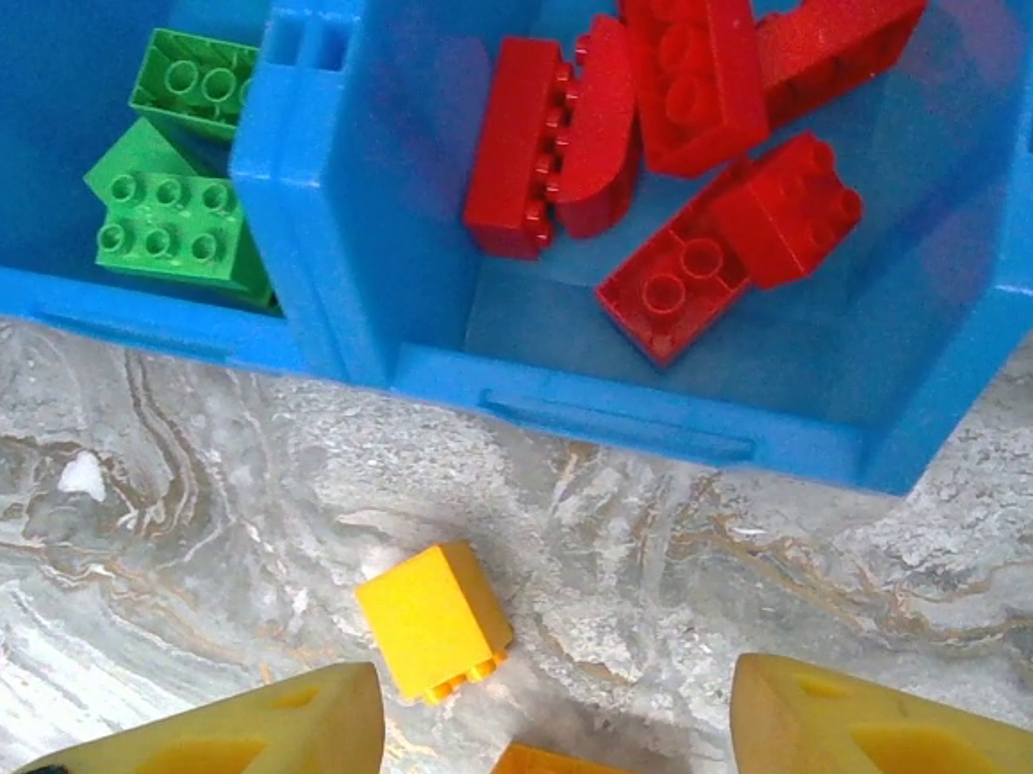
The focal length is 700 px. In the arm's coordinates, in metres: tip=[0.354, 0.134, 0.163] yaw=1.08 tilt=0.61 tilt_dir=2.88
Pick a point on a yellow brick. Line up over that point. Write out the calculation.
Yellow brick: at (443, 632)
Where the gripper would land: (625, 596)
Offset right in the picture ≈ -0.053 m
Offset up in the picture ≈ -0.007 m
Picture right, in the arm's axes = (cos(yaw), sin(yaw)) = (cos(1.08), sin(1.08)) = (0.471, 0.882)
Picture up, in the arm's axes = (-sin(yaw), cos(yaw)) = (-0.882, 0.471)
Move = offset right × picture right + offset up × picture up = -0.053 × (0.471, 0.882) + (-0.007) × (-0.882, 0.471) = (-0.019, -0.050) m
Target = tip + move = (0.354, 0.134) + (-0.019, -0.050) = (0.335, 0.084) m
Distance to move = √((-0.019)² + (-0.050)²) = 0.053 m
Lined up already (within 0.02 m)? 0.053 ≥ 0.02, so no
